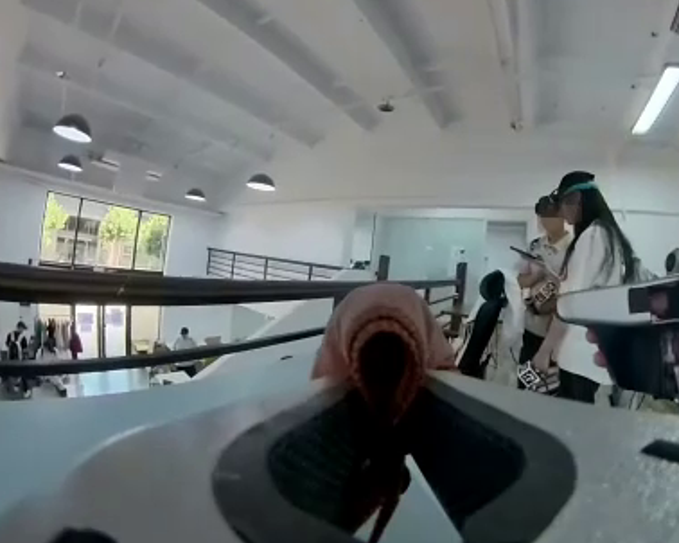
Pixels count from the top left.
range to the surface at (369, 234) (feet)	20.5
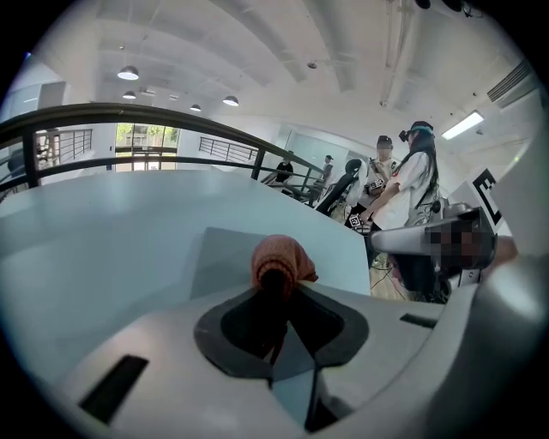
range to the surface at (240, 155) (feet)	17.4
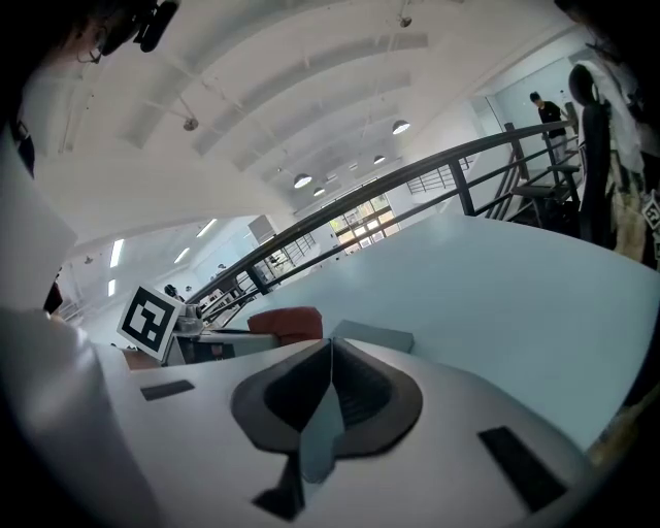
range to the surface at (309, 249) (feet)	20.2
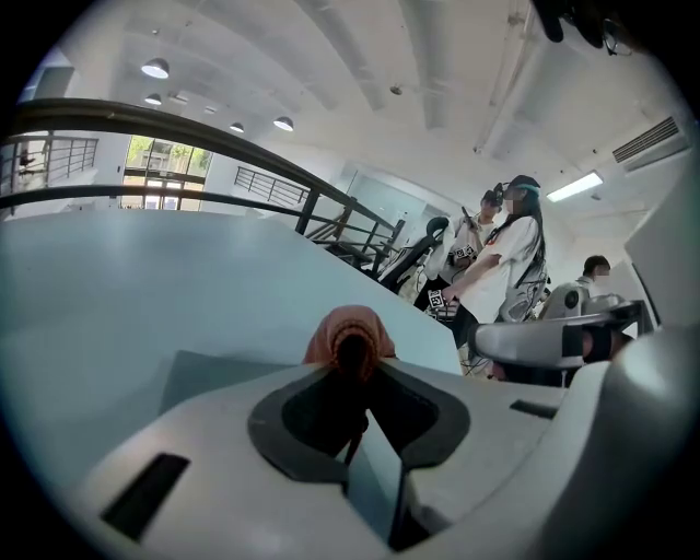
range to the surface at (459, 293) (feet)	2.7
